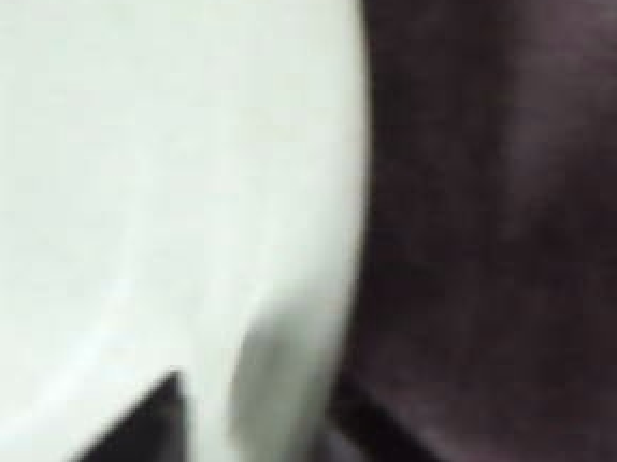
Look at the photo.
In this picture, how far from the camera is the surface at column 372, row 196? Answer: 13.8 centimeters
please estimate depth for the surface at column 282, row 254 Answer: 13.4 centimeters
How much distance separates the camera from the surface at column 173, row 417? Answer: 11.4 centimeters
depth from camera for the surface at column 489, row 228 Answer: 13.2 centimeters
Along the viewing direction, how far away is the surface at column 484, row 460? Answer: 13.5 centimeters
